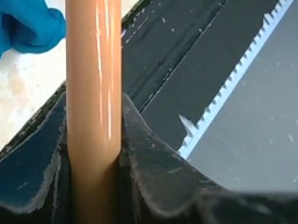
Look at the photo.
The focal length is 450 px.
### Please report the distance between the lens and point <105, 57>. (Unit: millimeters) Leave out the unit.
92

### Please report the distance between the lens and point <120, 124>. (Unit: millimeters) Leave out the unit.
97

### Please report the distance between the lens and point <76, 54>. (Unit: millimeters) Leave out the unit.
92

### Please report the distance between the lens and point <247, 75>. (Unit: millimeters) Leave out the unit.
489

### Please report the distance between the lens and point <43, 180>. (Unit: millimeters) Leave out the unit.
83

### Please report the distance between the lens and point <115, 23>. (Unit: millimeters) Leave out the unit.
94

